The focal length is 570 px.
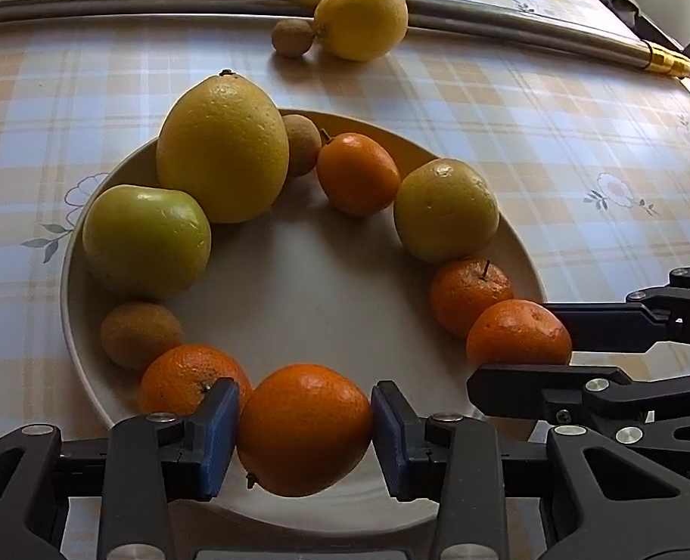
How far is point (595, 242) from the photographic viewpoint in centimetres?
31.6

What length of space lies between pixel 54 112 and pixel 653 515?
1.016 ft

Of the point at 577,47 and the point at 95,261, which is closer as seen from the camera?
the point at 95,261

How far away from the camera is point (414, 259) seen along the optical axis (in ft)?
0.867

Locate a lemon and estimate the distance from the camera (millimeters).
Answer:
[363,17], 322 millimeters

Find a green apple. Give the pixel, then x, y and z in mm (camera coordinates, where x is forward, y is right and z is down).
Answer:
(144,237), at (186, -68, -14)

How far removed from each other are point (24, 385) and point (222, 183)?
4.35 inches

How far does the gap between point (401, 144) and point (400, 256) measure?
0.058 meters

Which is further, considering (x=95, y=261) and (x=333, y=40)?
(x=333, y=40)

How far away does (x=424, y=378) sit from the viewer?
229 millimetres

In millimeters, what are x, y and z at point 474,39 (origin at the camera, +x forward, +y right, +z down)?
(421, 108, -193)

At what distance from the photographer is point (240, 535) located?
18.0cm

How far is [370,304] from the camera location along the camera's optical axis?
244 millimetres

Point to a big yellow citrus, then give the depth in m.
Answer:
[223, 156], 0.210 m

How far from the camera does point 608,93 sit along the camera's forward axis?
43.5 cm

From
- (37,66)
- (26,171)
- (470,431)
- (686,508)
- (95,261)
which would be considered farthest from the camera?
(37,66)

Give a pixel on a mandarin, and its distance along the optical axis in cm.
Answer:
(305, 429), 12.9 cm

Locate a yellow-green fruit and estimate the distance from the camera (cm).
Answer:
(445,208), 23.6 cm

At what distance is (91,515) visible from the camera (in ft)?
0.533

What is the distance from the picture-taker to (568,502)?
7.6cm

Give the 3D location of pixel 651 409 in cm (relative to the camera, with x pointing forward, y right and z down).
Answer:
(13.4, 8.3, 3.5)

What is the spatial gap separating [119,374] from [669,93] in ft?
1.807

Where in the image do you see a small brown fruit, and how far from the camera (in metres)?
(293, 37), 0.327 metres
